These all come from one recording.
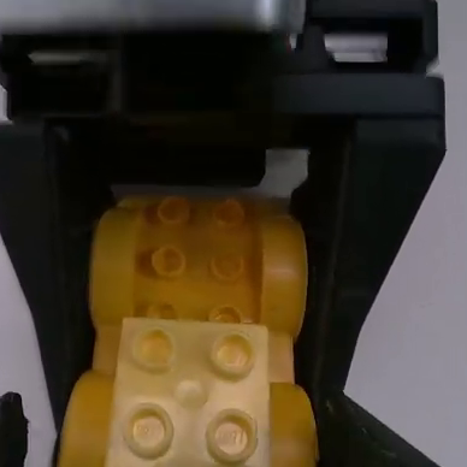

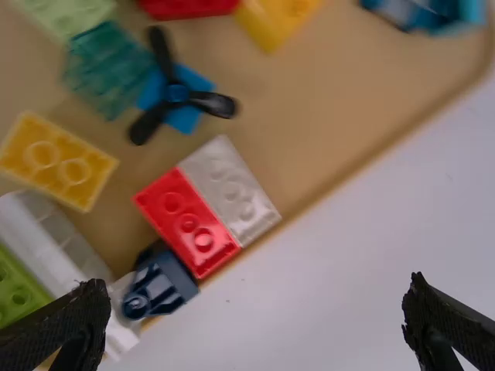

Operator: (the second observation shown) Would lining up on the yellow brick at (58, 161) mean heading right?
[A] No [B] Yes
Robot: A
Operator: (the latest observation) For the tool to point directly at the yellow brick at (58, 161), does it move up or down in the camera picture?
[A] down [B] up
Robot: B
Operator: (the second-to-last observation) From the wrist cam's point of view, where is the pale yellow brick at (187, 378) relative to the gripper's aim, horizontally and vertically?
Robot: 4 mm to the right, 8 mm up
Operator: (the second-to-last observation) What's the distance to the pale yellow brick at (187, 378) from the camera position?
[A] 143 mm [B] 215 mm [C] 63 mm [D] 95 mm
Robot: D
